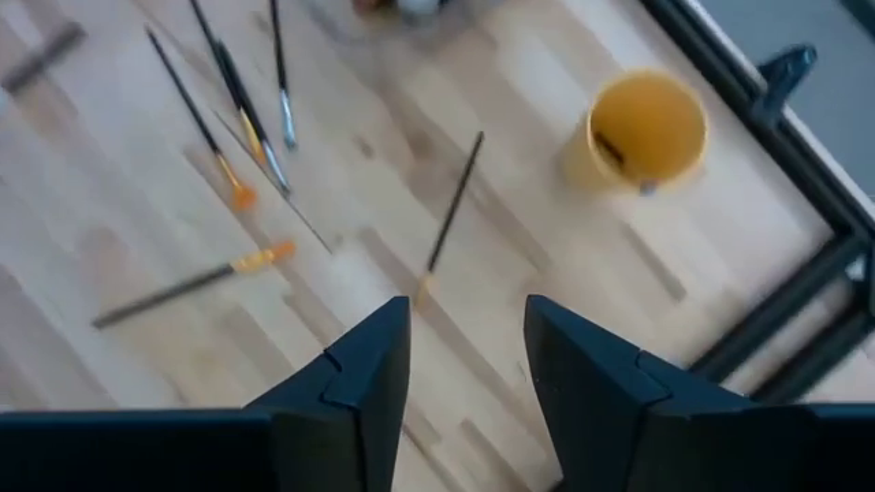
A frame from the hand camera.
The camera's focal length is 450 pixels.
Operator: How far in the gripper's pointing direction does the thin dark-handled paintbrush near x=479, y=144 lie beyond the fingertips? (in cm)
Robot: 30.6 centimetres
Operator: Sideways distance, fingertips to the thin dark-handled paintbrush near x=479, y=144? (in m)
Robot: right by 0.027 metres
